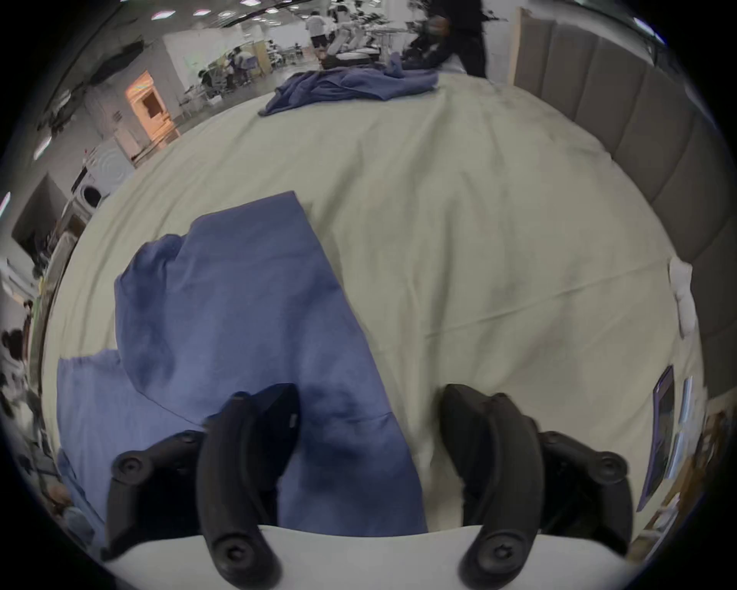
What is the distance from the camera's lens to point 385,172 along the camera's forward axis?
0.509 feet

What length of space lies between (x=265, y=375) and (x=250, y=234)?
0.305 feet

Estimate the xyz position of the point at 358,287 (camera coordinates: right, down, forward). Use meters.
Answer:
(-0.005, -0.004, 0.116)

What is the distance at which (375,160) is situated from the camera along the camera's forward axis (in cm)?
16.4

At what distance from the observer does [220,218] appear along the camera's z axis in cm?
13.6

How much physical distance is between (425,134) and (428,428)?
0.827ft

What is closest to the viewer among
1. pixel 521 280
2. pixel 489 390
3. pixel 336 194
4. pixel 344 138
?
pixel 489 390

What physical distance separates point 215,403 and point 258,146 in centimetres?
27.1

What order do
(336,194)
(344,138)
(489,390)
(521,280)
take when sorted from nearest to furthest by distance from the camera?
(489,390) → (521,280) → (336,194) → (344,138)

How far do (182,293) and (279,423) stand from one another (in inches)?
4.75

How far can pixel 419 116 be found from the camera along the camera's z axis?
0.207m

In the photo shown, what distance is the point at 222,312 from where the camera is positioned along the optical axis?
113 mm

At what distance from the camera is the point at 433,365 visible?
97 millimetres

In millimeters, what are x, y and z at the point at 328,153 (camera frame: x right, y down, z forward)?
(-38, -134, 176)

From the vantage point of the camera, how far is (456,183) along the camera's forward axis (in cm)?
14.7

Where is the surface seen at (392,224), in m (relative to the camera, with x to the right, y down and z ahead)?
(0.015, -0.045, 0.132)

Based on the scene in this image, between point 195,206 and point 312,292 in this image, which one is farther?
point 195,206

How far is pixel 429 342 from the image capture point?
101 mm

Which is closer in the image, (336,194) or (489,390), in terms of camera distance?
(489,390)

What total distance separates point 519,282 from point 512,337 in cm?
3.5

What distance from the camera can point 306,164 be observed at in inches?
6.70

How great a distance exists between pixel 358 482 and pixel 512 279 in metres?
0.135
